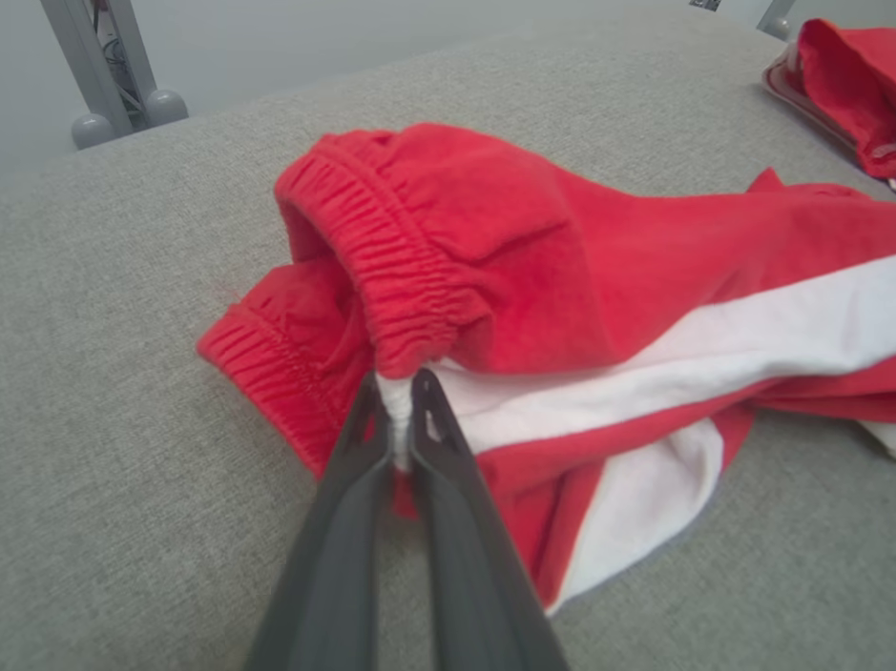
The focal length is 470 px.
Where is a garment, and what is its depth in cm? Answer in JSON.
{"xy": [614, 316], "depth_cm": 11.8}
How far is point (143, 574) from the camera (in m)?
0.12
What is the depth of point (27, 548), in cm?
12.2
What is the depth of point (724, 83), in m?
0.32
